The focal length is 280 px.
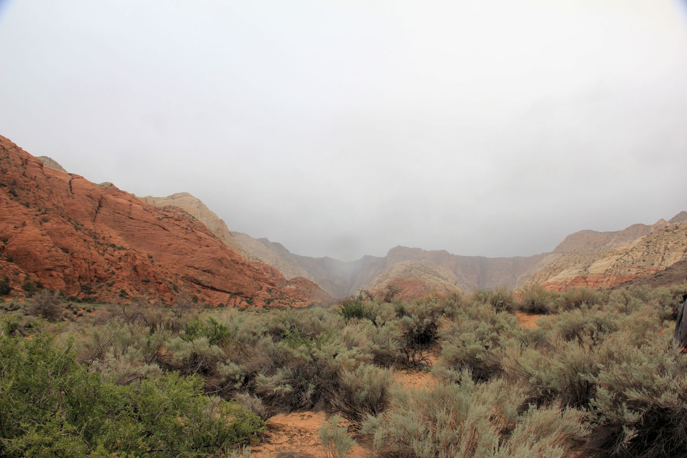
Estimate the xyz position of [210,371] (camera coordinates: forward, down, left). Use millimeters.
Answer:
(4766, 2413, 2242)

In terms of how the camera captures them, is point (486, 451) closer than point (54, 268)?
Yes

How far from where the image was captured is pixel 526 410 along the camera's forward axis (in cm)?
327

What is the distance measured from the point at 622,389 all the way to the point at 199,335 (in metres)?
6.28

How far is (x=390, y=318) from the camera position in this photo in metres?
8.18

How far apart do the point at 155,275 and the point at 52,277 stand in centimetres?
869

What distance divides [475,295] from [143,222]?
45655 mm

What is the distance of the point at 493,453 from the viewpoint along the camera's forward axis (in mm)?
2041

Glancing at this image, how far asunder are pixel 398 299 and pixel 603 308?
6.25 m

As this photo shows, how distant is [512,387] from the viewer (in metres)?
3.21

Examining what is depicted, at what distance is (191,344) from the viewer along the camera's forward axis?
4.91m

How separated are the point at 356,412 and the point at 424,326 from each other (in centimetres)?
447

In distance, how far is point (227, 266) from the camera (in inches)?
1636

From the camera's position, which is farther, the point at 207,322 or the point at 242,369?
the point at 207,322

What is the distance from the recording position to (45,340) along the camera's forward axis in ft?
7.45

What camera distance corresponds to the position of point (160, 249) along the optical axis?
39000 millimetres

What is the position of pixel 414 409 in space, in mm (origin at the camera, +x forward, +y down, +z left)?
(2732, 1752, -686)

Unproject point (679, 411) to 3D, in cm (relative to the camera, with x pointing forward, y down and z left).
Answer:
(241, 157, -288)

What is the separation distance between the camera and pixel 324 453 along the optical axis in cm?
284

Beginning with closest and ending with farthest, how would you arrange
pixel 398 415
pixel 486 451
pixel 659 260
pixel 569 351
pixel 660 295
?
pixel 486 451 < pixel 398 415 < pixel 569 351 < pixel 660 295 < pixel 659 260

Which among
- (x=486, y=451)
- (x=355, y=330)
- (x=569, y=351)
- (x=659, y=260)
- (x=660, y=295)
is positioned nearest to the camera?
(x=486, y=451)

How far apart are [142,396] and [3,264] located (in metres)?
32.2

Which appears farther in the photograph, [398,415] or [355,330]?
[355,330]
